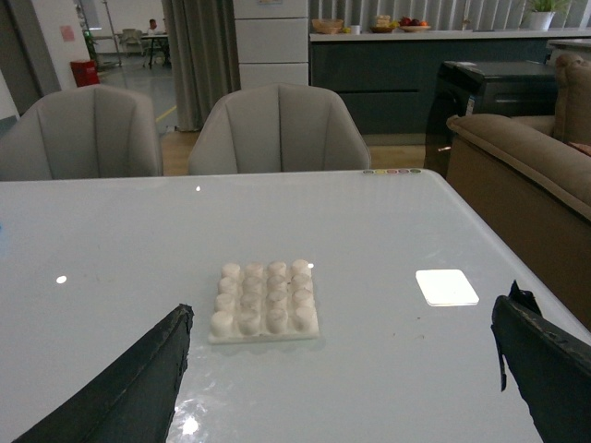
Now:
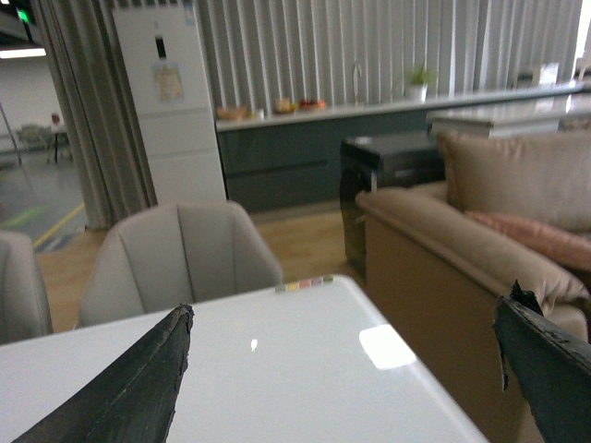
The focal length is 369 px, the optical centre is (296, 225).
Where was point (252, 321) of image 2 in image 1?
[339, 190]
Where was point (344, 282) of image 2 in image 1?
[432, 175]
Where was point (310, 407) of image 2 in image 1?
[390, 251]
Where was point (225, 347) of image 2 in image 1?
[315, 204]
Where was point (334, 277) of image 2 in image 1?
[422, 170]
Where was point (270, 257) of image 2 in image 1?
[360, 144]
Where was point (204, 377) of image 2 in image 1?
[296, 220]
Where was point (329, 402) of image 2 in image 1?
[407, 251]
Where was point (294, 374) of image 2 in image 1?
[376, 229]
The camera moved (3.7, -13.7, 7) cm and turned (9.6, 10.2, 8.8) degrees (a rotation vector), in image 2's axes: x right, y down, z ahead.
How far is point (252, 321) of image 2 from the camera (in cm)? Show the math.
Match in image 1: (339, 190)
Lens distortion: small
Corrected for the turn = (339, 190) rotated by (-9.6, -10.2, -8.8) degrees = (272, 251)
Shift in y = 251 - 321 = -70 px
Pixels from centre = 251 - 225 = 26 px
Depth = (focal length * move down - pixels from centre * move ahead) / shift = (369 * (-13.7) - 26 * 7) / (-70) = (-5055.3 - 182) / (-70) = -5237.3 / (-70) = 74.8 cm
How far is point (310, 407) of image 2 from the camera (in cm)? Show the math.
Match in image 1: (390, 251)
Lens distortion: small
Corrected for the turn = (390, 251) rotated by (-9.6, -10.2, -8.8) degrees = (331, 303)
Shift in y = 303 - 407 = -104 px
Pixels from centre = 303 - 225 = 78 px
Depth = (focal length * move down - pixels from centre * move ahead) / shift = (369 * (-13.7) - 78 * 7) / (-104) = (-5055.3 - 546) / (-104) = -5601.3 / (-104) = 53.9 cm
